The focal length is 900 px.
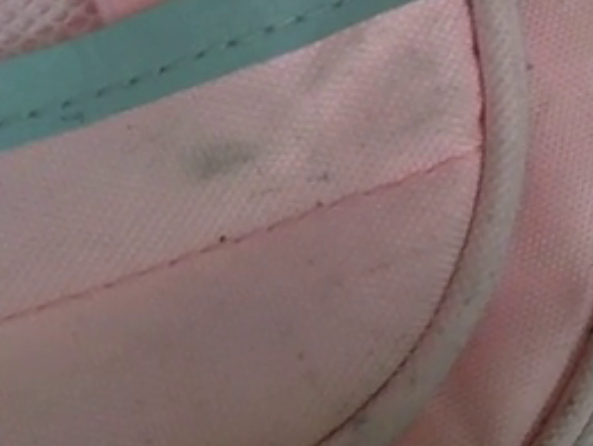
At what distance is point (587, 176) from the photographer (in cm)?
10.9

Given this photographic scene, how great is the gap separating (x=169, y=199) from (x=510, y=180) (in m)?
0.038

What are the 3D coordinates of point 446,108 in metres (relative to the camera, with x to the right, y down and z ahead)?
(0.017, -0.013, 0.100)

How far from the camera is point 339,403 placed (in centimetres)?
10.3

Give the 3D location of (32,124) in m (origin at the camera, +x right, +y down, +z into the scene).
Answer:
(-0.027, -0.010, 0.100)

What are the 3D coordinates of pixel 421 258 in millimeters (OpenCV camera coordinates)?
(15, 4, 103)

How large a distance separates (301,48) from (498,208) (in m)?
0.029

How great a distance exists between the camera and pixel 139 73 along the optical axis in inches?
3.88

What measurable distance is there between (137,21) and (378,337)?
4.3 cm

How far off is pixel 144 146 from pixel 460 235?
0.036 m

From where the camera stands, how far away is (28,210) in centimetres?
10.2

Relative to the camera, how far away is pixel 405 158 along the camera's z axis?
0.101 m

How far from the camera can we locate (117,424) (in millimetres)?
104

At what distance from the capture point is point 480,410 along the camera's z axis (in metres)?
0.107

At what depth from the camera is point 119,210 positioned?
0.335ft

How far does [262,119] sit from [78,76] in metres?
0.020

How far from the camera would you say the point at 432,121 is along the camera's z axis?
0.100 metres
